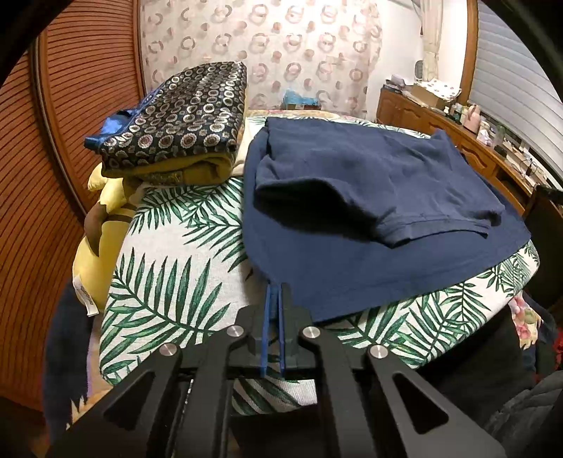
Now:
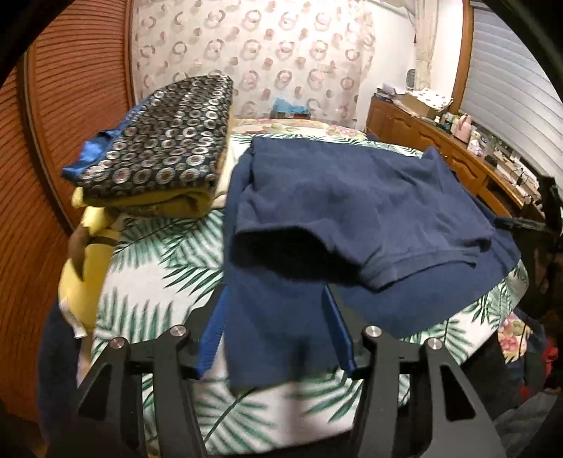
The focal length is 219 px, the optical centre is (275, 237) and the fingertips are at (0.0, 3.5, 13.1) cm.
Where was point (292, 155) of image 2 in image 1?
[306, 131]
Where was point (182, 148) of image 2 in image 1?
[203, 120]
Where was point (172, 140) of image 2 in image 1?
[192, 114]
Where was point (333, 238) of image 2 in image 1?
[349, 193]
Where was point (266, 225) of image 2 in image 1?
[285, 180]
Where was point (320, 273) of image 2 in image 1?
[336, 228]
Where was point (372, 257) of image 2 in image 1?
[387, 216]
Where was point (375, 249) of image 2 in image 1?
[390, 210]
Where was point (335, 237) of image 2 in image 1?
[351, 193]
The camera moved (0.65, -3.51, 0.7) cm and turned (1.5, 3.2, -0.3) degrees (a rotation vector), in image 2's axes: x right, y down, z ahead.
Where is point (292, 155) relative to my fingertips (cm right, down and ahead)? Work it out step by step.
Match in image 1: (306, 131)
Lens distortion: too large to triangulate
Depth ≈ 30.5 cm
Right of the camera ≈ 2.5 cm
Down from the camera ≈ -12.0 cm
Offset = (right, down, depth) − fingertips = (2.5, -12.0, 30.5) − (0.0, 3.5, 13.1) = (2.5, -15.5, 17.4) cm
Is that point where the fingertips would close? no
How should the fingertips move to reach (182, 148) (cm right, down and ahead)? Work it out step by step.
Match in image 1: (203, 120)
Lens distortion: too large to triangulate
Depth ≈ 21.3 cm
Right of the camera ≈ -10.4 cm
Down from the camera ≈ -10.0 cm
Offset = (right, down, depth) − fingertips = (-10.4, -10.0, 21.3) − (0.0, 3.5, 13.1) = (-10.4, -13.5, 8.2) cm
Is that point where the fingertips would close? no
